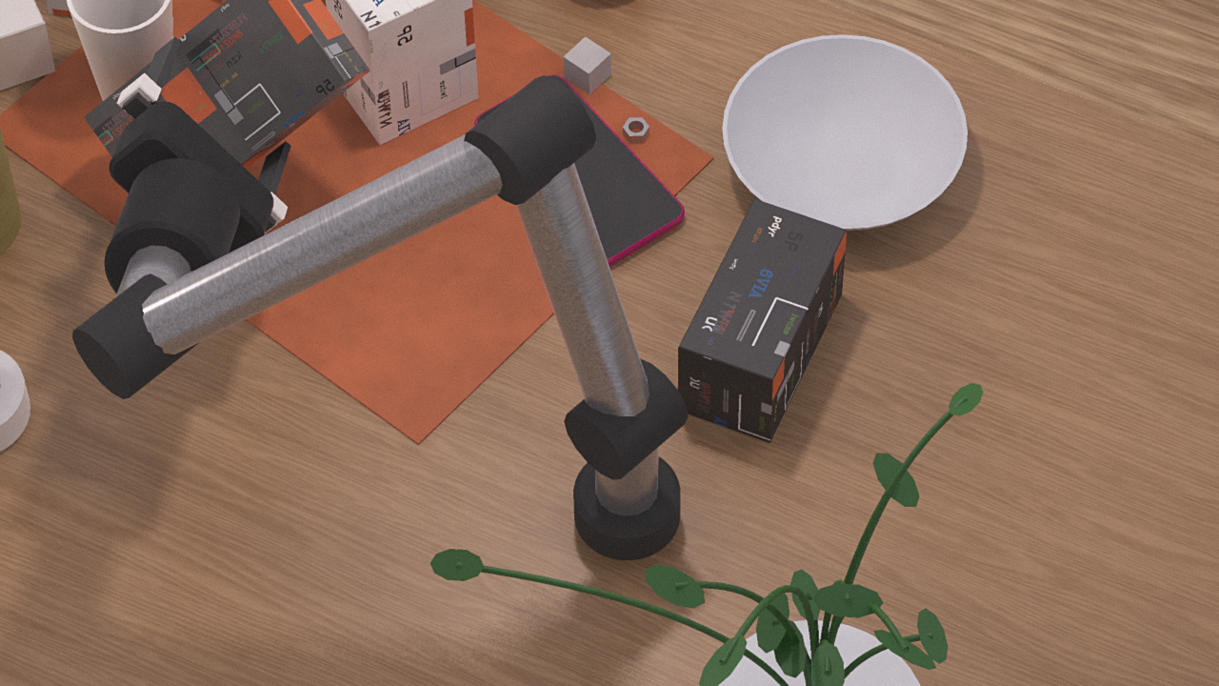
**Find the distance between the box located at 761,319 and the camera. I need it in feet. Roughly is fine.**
The camera is 8 feet from the box located at 761,319.

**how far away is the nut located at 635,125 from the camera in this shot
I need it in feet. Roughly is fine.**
The nut located at 635,125 sits about 8 feet away.

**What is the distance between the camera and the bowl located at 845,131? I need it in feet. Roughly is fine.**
8 feet or so.

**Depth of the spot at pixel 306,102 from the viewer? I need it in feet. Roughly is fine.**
The spot at pixel 306,102 sits about 8 feet away.

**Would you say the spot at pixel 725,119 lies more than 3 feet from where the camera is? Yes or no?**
yes

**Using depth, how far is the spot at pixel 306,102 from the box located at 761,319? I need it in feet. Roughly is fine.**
roughly 1 foot

